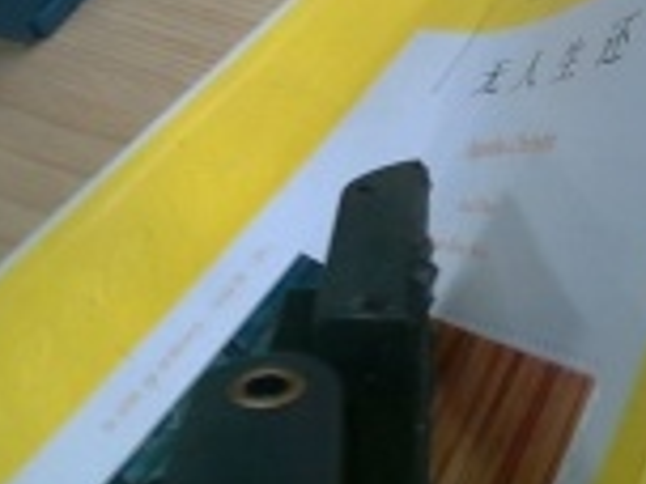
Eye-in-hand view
range to the surface at (x=231, y=222)	0.164 meters
distance the surface at (x=639, y=464) to the surface at (x=61, y=248)	0.133 meters
camera depth of the surface at (x=639, y=464)	0.064 meters
depth excess of the surface at (x=61, y=248) over the surface at (x=214, y=413)	0.107 meters
3D dist the surface at (x=214, y=413) to the surface at (x=299, y=61)	0.123 meters
